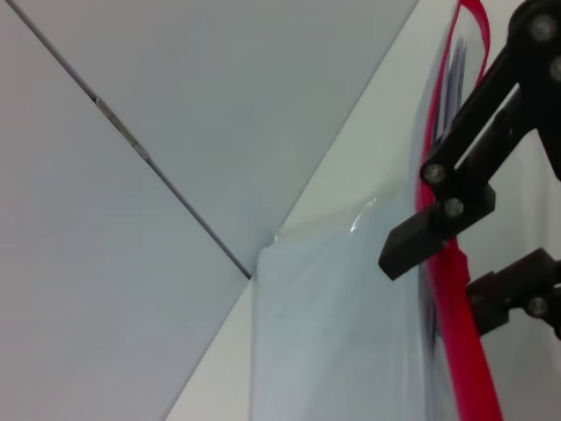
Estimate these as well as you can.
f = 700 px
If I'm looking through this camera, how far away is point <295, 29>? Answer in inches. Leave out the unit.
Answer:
17.9
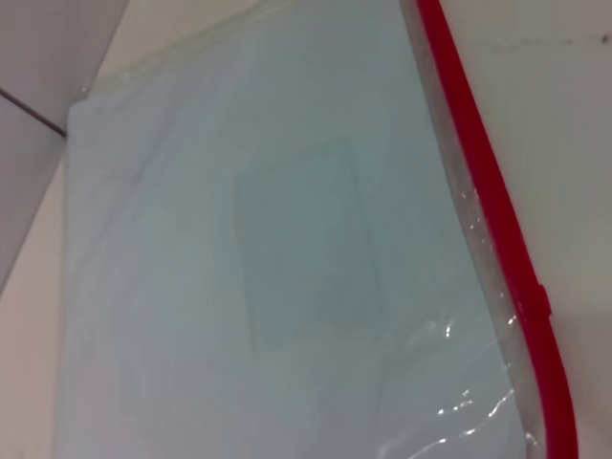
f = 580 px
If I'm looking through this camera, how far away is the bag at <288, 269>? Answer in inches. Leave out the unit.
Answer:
10.0
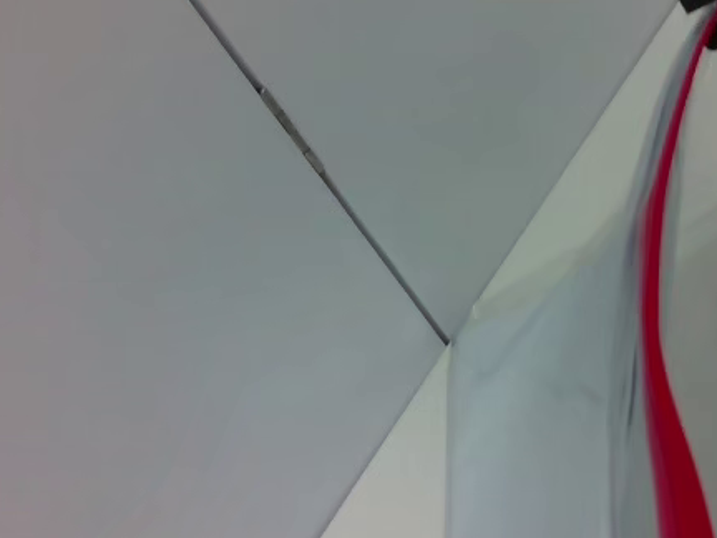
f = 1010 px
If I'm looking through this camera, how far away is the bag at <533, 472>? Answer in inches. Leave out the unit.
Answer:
15.6
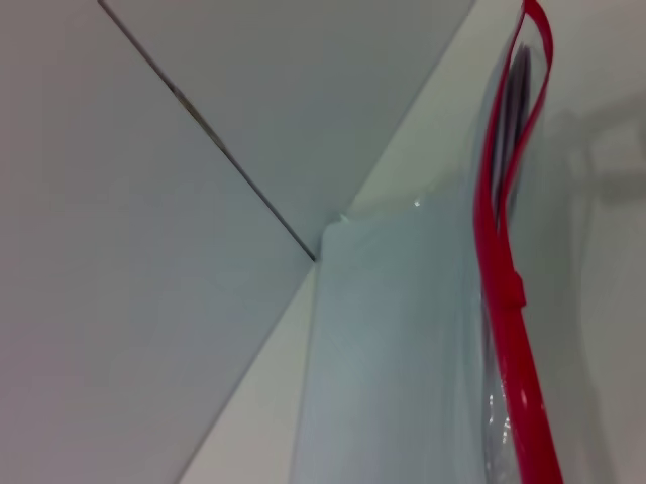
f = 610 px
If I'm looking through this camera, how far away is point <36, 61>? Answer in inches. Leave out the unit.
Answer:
11.0
